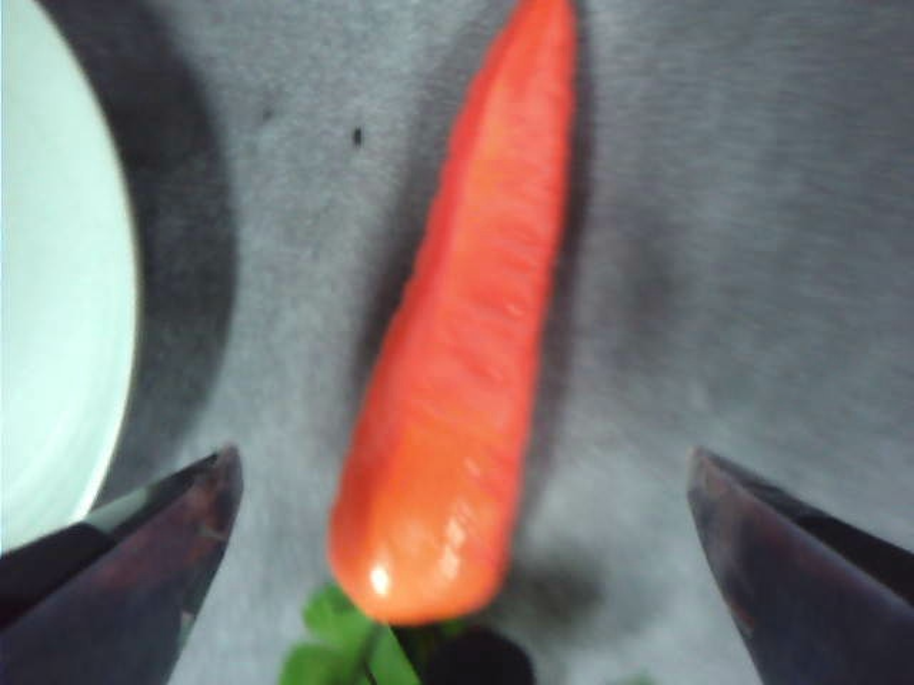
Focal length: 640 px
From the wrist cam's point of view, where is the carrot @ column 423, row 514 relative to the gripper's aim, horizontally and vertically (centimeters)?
left by 0.9 cm / down by 0.7 cm
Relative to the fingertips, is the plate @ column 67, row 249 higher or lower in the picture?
higher
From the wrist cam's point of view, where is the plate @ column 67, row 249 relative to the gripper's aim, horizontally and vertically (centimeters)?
left by 10.4 cm / up by 3.4 cm
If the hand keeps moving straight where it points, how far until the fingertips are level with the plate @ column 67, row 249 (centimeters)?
approx. 5.1 cm
